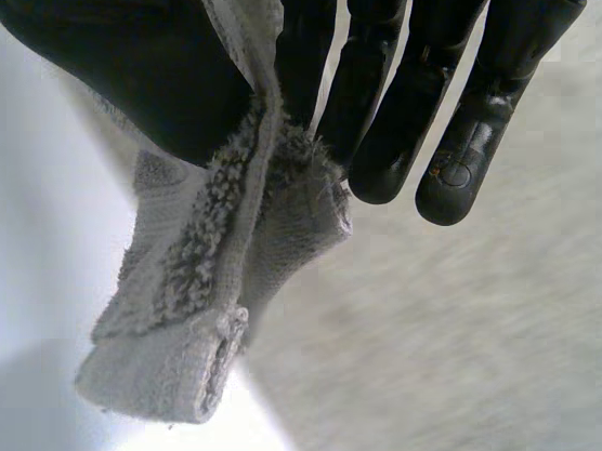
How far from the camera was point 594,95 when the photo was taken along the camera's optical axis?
512 millimetres

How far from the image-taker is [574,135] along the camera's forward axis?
51.9cm

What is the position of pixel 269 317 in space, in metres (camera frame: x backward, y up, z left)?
(-0.606, -0.129, 0.044)

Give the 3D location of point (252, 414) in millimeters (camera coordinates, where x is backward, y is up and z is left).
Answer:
(-573, -251, 63)

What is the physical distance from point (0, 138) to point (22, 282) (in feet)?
0.578

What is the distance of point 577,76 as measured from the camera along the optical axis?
51.5 cm

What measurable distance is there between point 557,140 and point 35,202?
0.620 meters

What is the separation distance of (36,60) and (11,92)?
10.8cm

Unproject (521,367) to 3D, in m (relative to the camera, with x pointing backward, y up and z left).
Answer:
(-0.541, -0.182, -0.283)

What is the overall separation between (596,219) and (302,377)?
43.5 cm

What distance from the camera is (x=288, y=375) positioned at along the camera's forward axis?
603 millimetres

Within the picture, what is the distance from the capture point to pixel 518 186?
535mm

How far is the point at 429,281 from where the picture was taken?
0.560 meters

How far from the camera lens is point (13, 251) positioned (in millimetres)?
416

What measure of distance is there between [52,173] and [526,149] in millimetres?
585

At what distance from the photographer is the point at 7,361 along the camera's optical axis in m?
0.362

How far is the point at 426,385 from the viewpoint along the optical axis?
1.857 ft

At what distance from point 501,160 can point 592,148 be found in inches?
4.31
